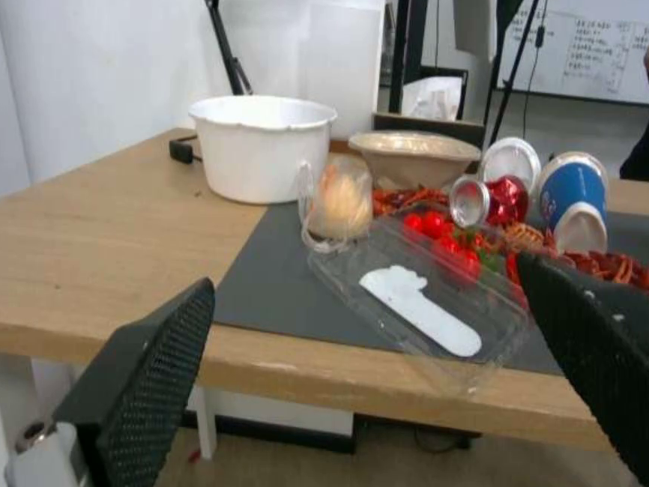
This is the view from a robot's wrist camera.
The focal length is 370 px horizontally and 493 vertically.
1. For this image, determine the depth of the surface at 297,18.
79.0 centimetres
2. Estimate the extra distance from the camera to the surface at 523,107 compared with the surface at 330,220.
227.7 centimetres
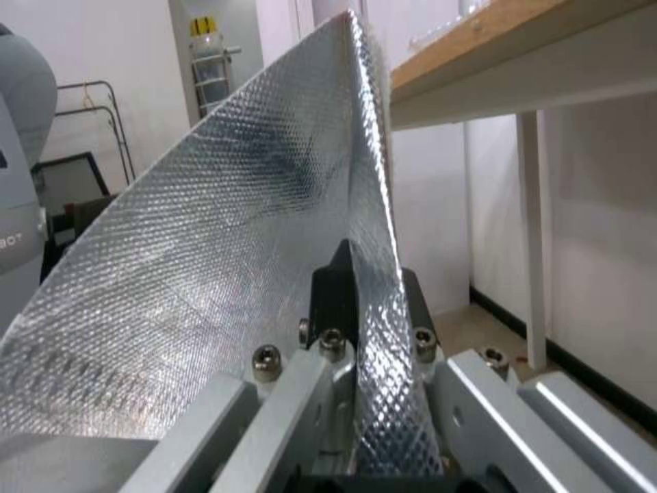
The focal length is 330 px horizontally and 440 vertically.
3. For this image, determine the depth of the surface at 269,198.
16.5 centimetres
